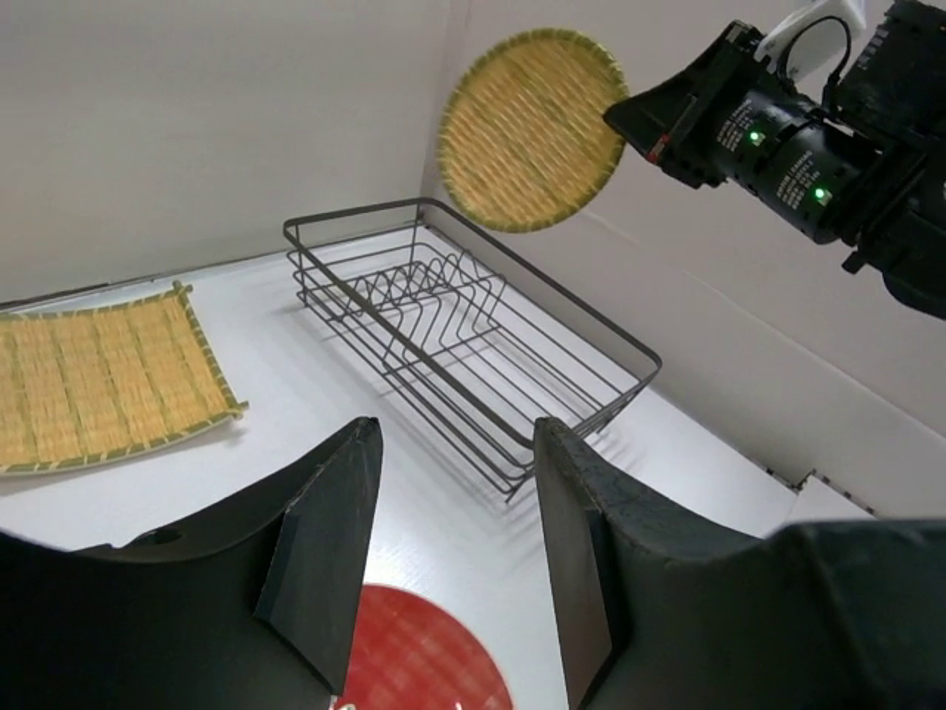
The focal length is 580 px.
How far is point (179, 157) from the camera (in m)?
0.660
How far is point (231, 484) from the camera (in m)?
0.507
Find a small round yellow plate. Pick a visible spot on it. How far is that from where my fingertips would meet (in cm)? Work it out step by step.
Where the fingertips would meet: pixel (454, 426), depth ≈ 14.9 cm
Small round yellow plate: pixel (529, 130), depth ≈ 49.7 cm
Forward = object depth - fingertip depth = 49.7 - 14.9 = 34.8 cm
Right of the fingertips ≈ 5.1 cm
Down from the fingertips ≈ -21.7 cm
Distance = √(forward² + right² + down²) = √(34.8² + 5.1² + (-21.7)²) = 41.3 cm
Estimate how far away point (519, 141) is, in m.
0.501
